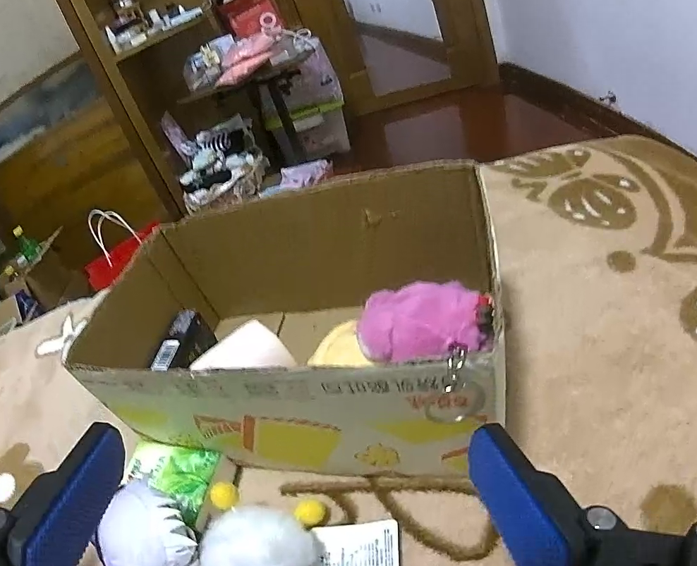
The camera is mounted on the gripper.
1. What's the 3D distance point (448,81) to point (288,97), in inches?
36 in.
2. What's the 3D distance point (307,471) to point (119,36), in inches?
53 in.
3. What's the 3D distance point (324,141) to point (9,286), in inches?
47 in.
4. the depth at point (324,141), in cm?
156 cm.
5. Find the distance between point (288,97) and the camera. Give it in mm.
1401 mm.
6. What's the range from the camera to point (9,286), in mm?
991 mm.
